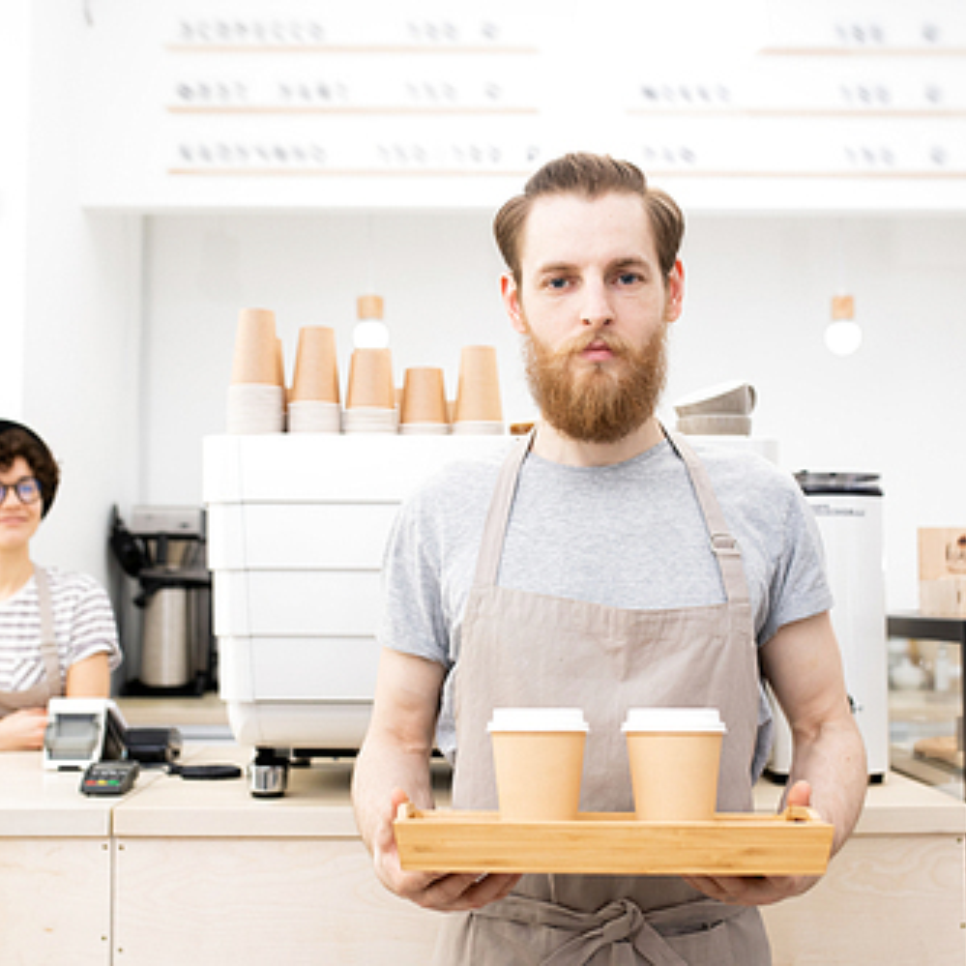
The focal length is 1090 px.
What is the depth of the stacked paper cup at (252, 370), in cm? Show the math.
Edge pixels: (256, 308), (256, 434)
Real size ≈ 18.8 cm
Size in the image = 434 - 308 = 126 px
Depth = focal length · real size / size in the image = 1090 · 18.8 / 126 = 162.6 cm
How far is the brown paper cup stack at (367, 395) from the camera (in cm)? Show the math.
Edge pixels: (371, 348), (370, 432)
Real size ≈ 12.5 cm
Size in the image = √((371 - 370)² + (432 - 348)²) = 84 px
Depth = focal length · real size / size in the image = 1090 · 12.5 / 84 = 162.2 cm
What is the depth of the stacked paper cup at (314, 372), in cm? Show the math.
Edge pixels: (315, 326), (314, 432)
Real size ≈ 15.8 cm
Size in the image = √((315 - 314)² + (432 - 326)²) = 106 px
Depth = focal length · real size / size in the image = 1090 · 15.8 / 106 = 162.5 cm
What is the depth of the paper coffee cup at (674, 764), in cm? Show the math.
Edge pixels: (674, 707), (674, 820)
Real size ≈ 10.0 cm
Size in the image = 820 - 707 = 113 px
Depth = focal length · real size / size in the image = 1090 · 10.0 / 113 = 96.5 cm
